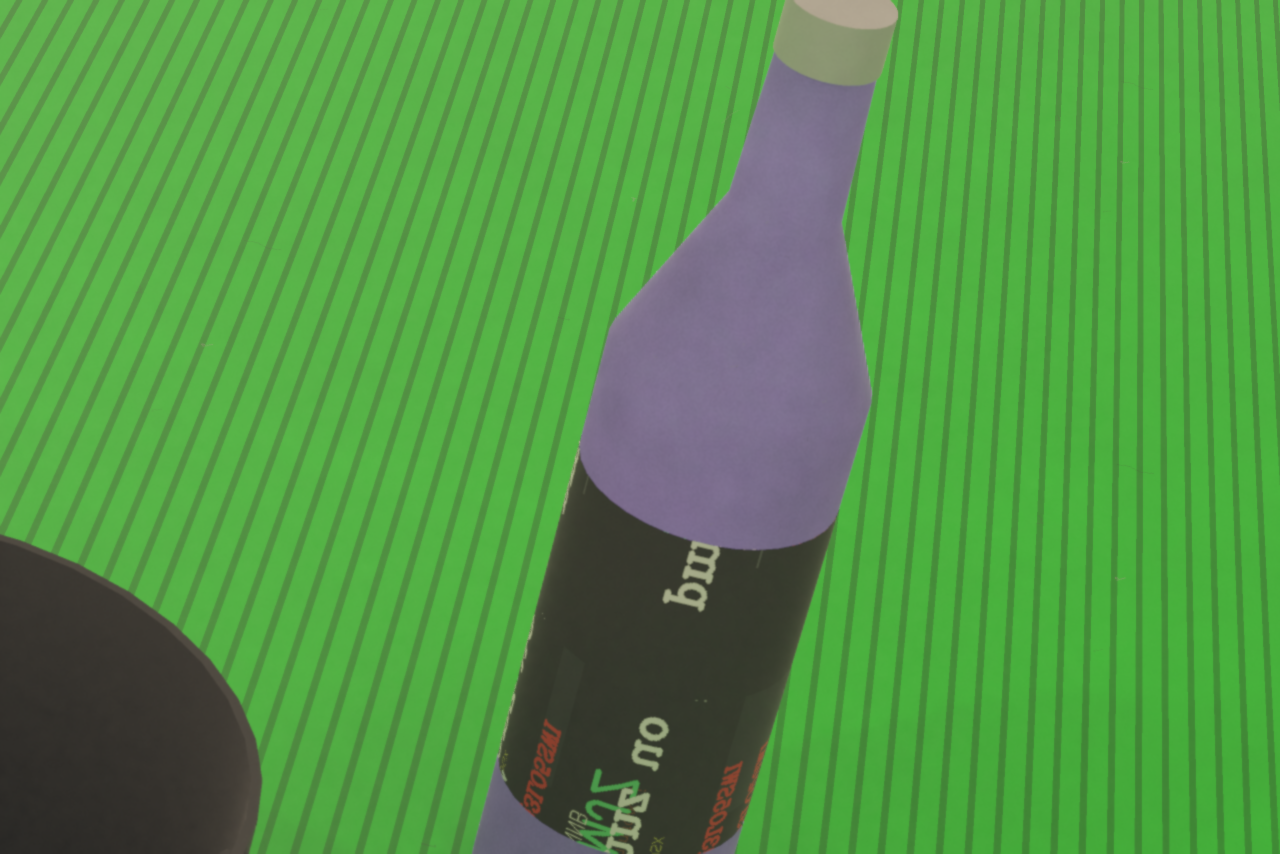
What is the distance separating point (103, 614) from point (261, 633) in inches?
7.80

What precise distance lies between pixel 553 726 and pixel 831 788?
0.524 ft

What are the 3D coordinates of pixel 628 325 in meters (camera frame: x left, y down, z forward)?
(0.003, -0.028, 1.142)

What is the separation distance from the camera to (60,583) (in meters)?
1.13

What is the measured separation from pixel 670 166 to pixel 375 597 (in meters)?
0.36

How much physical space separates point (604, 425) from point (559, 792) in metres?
0.12

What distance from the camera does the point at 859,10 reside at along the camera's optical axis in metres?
1.09

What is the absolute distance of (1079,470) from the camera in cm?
152.6

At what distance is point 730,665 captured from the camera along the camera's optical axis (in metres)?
1.17

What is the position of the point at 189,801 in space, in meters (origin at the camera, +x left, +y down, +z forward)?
(0.121, 0.101, 1.112)

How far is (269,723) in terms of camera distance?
1.28 meters

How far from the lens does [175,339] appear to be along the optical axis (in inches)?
57.40

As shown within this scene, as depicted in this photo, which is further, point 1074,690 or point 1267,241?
point 1267,241

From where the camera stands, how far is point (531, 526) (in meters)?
1.41

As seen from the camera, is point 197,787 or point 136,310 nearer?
point 197,787

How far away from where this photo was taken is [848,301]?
113.3cm

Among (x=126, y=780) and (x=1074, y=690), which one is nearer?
(x=126, y=780)
